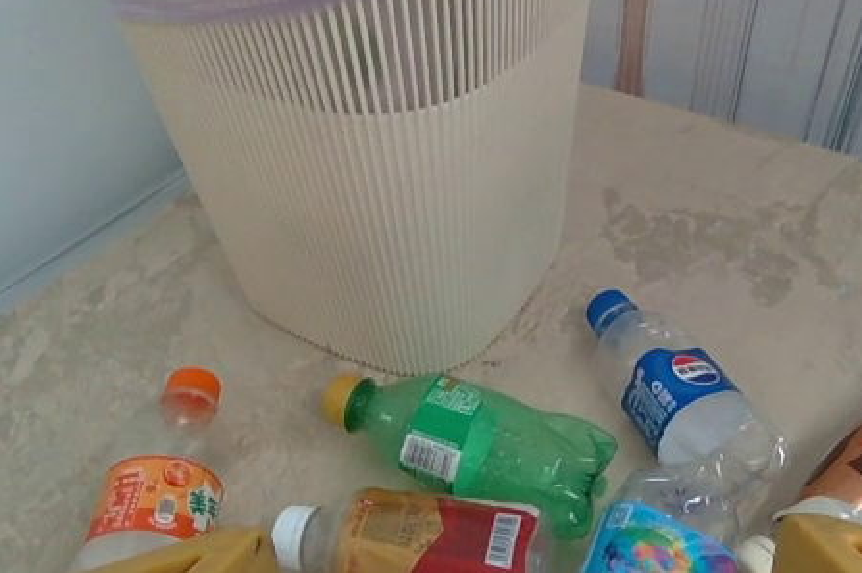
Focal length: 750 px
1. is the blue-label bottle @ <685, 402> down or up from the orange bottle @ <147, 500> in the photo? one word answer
up
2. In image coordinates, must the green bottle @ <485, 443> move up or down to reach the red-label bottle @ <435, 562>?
down
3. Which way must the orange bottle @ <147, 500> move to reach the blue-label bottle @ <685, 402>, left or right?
right
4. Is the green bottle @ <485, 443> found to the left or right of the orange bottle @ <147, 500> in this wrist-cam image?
right
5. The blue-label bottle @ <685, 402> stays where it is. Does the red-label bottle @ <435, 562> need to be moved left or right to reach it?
right
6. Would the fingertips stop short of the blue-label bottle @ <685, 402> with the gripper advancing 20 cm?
yes
